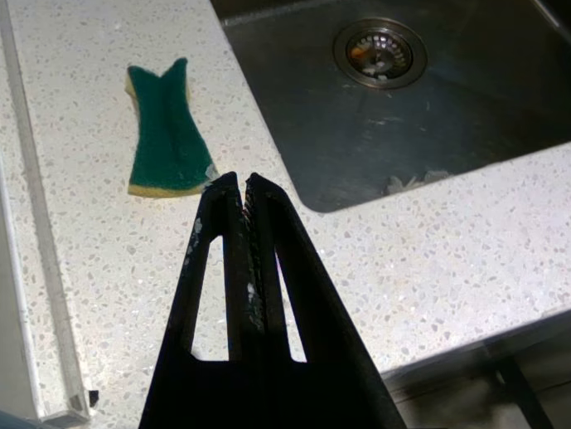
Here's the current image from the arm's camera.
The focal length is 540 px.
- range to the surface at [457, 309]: 33cm
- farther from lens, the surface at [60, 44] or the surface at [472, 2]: the surface at [472, 2]
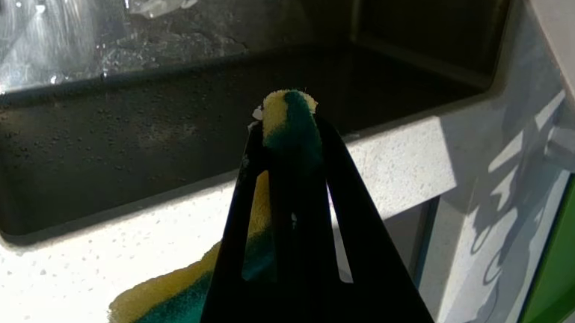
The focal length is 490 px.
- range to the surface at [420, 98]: 51cm
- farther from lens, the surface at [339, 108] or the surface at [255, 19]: the surface at [255, 19]
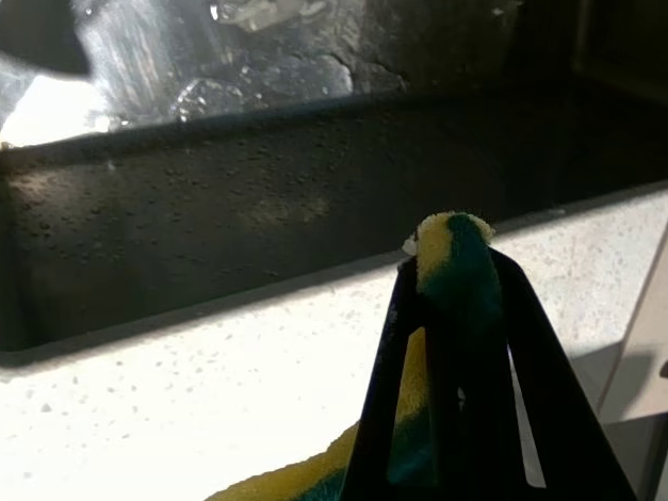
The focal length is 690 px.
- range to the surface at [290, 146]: 46cm
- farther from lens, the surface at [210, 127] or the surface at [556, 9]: the surface at [556, 9]
